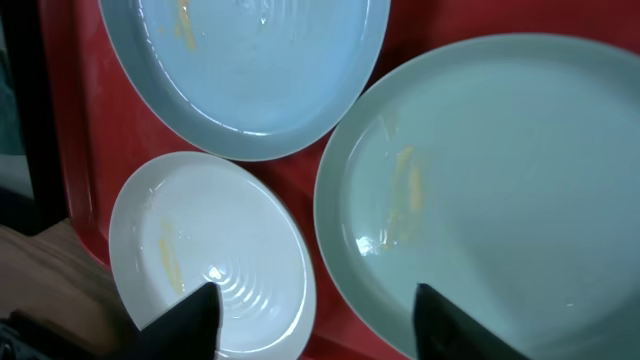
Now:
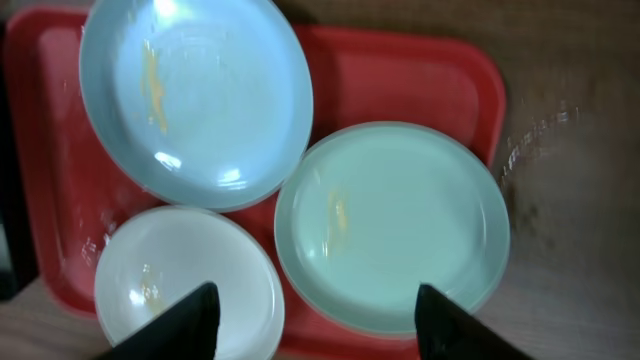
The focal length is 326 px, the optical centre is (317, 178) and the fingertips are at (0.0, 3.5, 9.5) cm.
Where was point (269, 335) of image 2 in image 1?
[293, 335]
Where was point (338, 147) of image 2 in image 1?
[423, 79]
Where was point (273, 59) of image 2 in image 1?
out of view
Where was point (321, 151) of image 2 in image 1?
[394, 86]
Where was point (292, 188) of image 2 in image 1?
[344, 142]
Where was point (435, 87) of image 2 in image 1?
out of view
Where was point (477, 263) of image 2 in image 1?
out of view
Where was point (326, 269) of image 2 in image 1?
[382, 266]
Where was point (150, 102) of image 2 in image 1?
[175, 13]
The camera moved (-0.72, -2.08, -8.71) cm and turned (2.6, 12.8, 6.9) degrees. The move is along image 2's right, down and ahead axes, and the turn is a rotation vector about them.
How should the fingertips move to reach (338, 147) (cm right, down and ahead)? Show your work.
Same point in image 1: (423, 79)
Lens distortion: small
With the camera's turn undone = (423, 79) rotated by (-2.6, -12.8, -6.9) degrees = (335, 92)
Parallax in y = 92 - 147 = -55 px
Pixels from centre = 92 - 178 = -86 px
Depth = (focal length × move down - pixels from centre × move ahead) / parallax = (326 × (-2.08) - (-86) × (-8.71)) / (-55) = (-678.08 - 749.06) / (-55) = -1427.14 / (-55) = 25.9 cm
Right of the camera = (x - centre x) × depth / focal length = (338 - 317) × 25.9 / 326 = 1.7 cm
Down from the camera = (y - centre y) × depth / focal length = (147 - 178) × 25.9 / 326 = -2.5 cm
Offset = (right, down, depth) - fingertips = (1.7, -2.5, 25.9) - (0.0, 3.5, 9.5) = (1.7, -6.0, 16.4) cm
Between the fingers? no
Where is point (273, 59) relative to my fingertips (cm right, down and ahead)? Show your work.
Same point in image 1: out of view, so can't triangulate
Depth by eye ≈ 24.4 cm
Right of the camera = (x - centre x) × depth / focal length = (273 - 317) × 24.4 / 326 = -3.3 cm
Down from the camera = (y - centre y) × depth / focal length = (59 - 178) × 24.4 / 326 = -8.9 cm
Offset = (right, down, depth) - fingertips = (-3.3, -8.9, 24.4) - (0.0, 3.5, 9.5) = (-3.3, -12.4, 14.9) cm
Between the fingers? no
